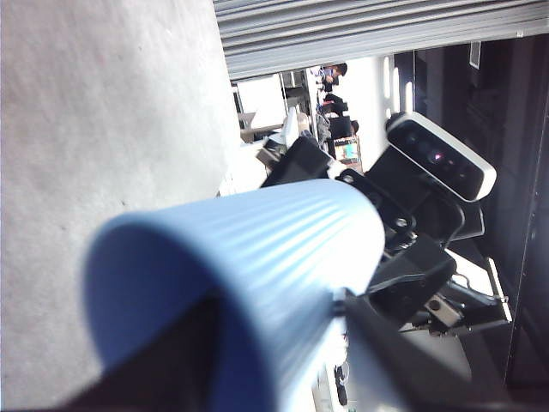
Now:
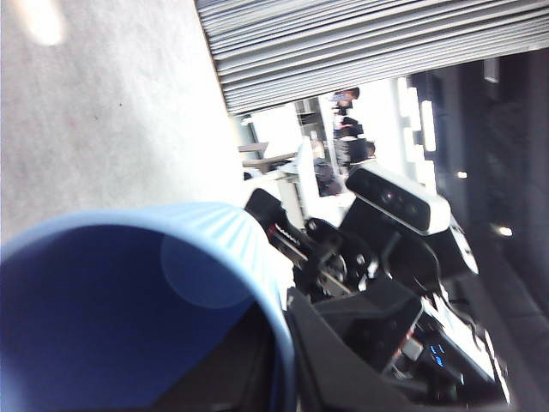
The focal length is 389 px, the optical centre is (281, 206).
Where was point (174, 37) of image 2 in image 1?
out of view
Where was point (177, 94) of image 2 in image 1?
[186, 46]
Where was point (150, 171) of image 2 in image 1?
[164, 118]
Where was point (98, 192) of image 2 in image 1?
[122, 130]
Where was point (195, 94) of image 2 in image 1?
[201, 49]
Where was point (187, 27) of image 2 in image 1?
out of view
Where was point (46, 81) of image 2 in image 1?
[80, 14]
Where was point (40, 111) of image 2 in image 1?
[75, 43]
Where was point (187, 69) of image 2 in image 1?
[195, 23]
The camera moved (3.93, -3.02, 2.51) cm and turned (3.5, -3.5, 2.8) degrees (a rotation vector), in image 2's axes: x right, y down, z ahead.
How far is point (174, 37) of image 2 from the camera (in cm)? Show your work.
Match in image 1: out of view, so can't triangulate
Estimated depth ≈ 61.5 cm
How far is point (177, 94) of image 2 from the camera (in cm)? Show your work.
Match in image 1: (186, 46)
Lens distortion: small
Corrected for the turn = (186, 46) rotated by (-3.5, 3.5, -2.8) degrees = (206, 79)
Disparity in x = 206 - 177 = 29 px
Pixels from centre = 206 - 281 = -75 px
Depth = (focal length · move right - pixels from centre · move ahead) / disparity = (389 · 3.93 - (-75) · 2.51) / 29 = (1528.77 - (-188.25)) / 29 = 1717.02 / 29 = 59.2 cm
